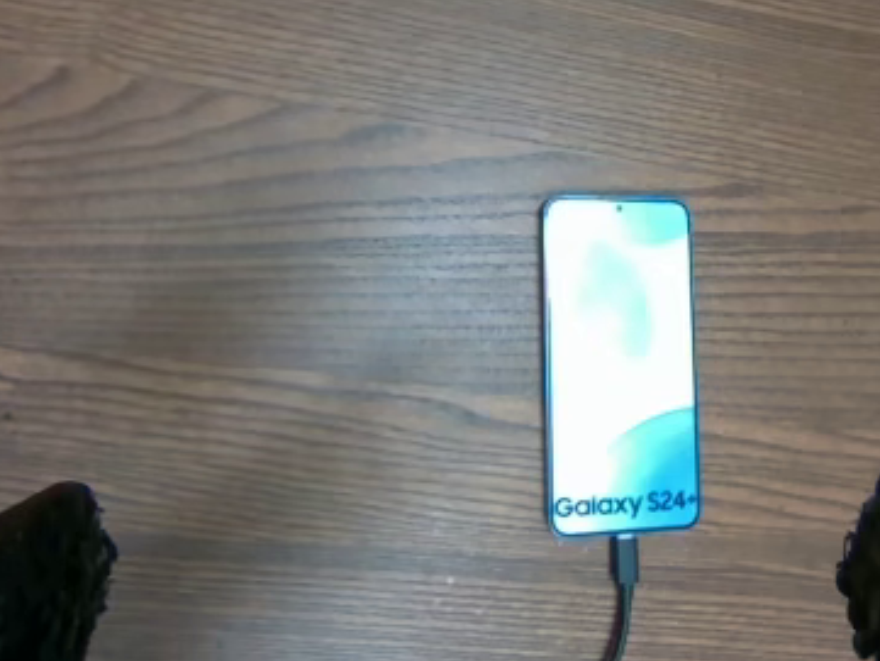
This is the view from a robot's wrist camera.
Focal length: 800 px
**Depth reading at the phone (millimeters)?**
371

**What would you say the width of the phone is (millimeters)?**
72

